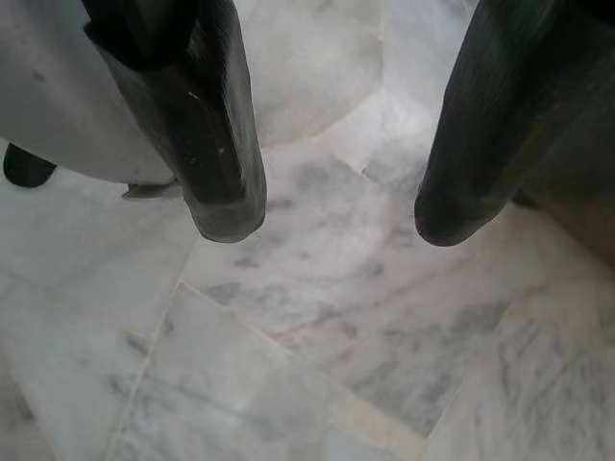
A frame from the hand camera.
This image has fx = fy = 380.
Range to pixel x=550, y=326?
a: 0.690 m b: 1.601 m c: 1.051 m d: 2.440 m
a
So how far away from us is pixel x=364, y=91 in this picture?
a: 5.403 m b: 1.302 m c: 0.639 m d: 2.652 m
c
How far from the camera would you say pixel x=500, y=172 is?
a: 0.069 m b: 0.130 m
a
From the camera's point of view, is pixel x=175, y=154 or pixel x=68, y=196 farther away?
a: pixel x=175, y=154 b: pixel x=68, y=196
b
